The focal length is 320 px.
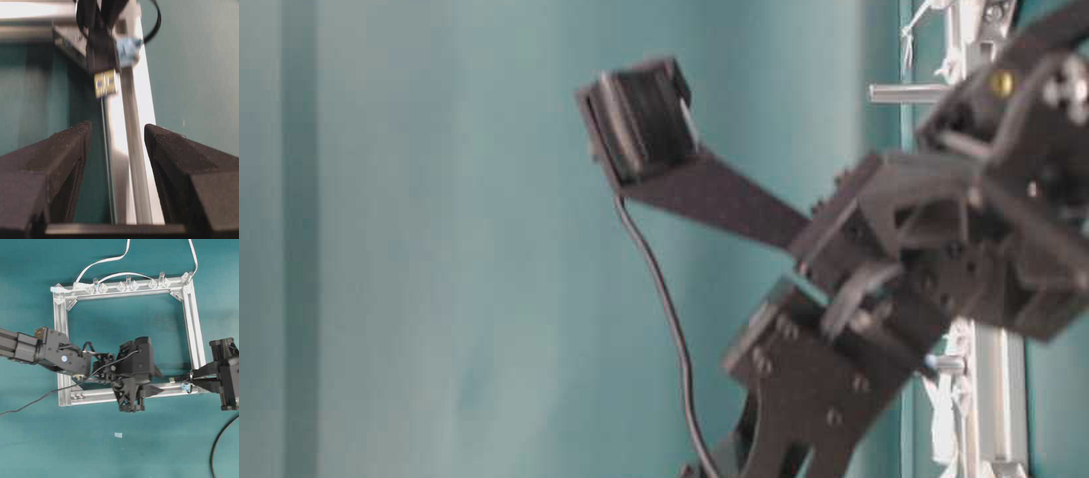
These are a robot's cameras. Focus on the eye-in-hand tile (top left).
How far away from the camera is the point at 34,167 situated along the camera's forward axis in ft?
0.267

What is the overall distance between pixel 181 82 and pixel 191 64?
0.056 ft

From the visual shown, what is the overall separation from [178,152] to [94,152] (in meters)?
0.111

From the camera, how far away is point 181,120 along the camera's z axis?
0.734 ft

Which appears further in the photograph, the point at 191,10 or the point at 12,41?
the point at 191,10

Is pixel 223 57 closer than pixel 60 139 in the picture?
No

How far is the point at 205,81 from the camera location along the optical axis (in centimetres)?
23.7

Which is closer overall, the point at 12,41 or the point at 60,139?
the point at 60,139

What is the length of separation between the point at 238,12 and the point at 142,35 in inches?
4.30

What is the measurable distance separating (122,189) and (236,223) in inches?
4.36

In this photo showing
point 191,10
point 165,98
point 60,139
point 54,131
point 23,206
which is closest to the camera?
point 23,206

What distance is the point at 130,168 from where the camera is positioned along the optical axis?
0.177 metres

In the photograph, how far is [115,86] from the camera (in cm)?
15.5

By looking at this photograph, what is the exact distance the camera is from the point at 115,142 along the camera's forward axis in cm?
18.0

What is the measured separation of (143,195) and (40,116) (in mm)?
87

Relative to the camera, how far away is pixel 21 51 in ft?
0.732

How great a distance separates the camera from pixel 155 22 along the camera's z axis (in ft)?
0.813

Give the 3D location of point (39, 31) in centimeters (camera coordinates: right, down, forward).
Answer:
(-5.3, -5.8, 20.9)

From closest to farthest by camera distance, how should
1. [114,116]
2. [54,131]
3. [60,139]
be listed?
[60,139] < [114,116] < [54,131]

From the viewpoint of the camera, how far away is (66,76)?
0.222 metres

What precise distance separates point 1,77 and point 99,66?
0.298 ft

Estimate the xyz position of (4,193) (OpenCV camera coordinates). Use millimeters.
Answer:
(-26, 17, 70)

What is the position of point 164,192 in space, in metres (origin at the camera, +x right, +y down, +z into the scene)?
(0.017, 0.028, 0.124)
